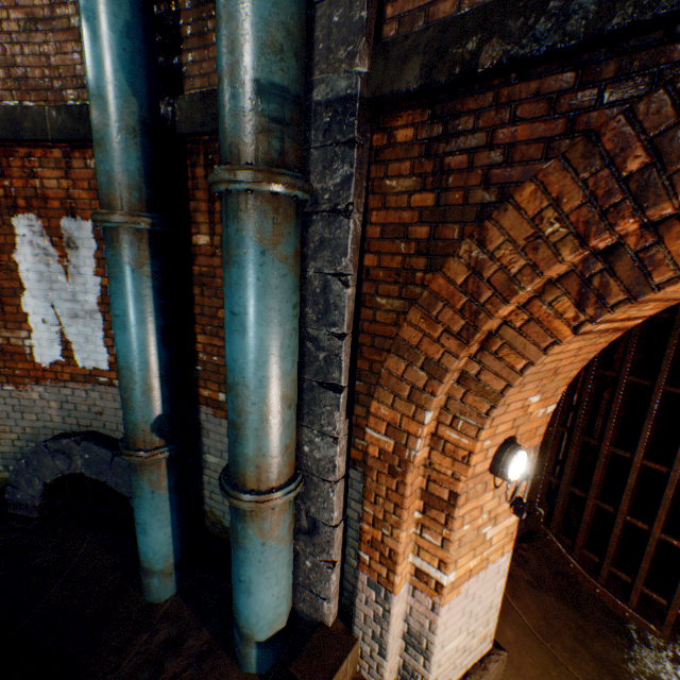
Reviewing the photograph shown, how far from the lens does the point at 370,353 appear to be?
7.92ft

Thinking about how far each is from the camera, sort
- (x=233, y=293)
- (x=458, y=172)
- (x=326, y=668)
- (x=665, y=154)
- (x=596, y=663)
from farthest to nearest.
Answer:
(x=596, y=663), (x=326, y=668), (x=233, y=293), (x=458, y=172), (x=665, y=154)

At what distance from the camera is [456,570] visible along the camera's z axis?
7.91ft

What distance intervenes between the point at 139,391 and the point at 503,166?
10.1 ft

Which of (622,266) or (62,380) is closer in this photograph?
(622,266)

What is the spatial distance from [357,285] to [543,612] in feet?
14.2

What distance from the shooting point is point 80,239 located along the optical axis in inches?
135

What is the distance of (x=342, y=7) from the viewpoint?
1.91 m

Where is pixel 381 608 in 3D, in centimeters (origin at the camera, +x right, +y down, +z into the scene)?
(32, 204, 259)

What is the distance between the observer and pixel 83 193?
10.8 ft

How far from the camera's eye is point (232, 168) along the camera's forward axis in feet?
6.31

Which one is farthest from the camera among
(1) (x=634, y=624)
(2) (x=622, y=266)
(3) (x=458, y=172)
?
(1) (x=634, y=624)

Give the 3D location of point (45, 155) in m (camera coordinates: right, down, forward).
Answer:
(-2.85, -1.78, 3.28)

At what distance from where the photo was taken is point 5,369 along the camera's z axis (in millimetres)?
3887

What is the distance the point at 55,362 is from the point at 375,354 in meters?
3.73

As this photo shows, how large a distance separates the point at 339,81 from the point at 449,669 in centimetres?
434

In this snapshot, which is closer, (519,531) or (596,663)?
(596,663)

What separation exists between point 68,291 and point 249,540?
3143 millimetres

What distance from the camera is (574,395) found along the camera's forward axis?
15.5 feet

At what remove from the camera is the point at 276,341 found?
7.36 ft

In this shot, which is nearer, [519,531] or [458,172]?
[458,172]

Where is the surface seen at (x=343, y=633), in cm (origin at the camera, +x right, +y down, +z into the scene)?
(3, 245, 283)

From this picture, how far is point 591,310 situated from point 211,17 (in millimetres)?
3286
